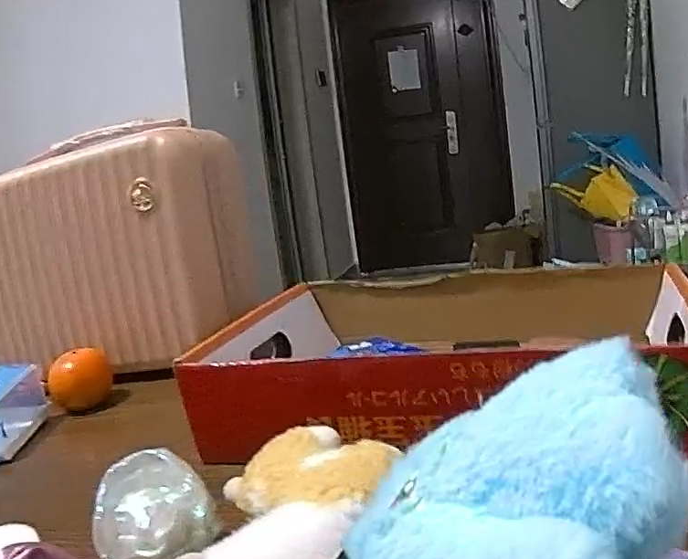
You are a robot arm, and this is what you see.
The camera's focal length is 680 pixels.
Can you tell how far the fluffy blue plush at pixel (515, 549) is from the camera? 0.3 feet
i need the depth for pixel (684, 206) 7.1 feet
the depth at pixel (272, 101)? 13.1 feet
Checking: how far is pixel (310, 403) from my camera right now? 1.3 feet
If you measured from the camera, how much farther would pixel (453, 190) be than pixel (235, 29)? 5.0 feet
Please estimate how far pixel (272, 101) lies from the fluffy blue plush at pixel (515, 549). 13.4 feet
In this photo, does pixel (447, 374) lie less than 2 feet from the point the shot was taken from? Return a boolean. true
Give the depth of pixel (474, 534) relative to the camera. 0.3 feet
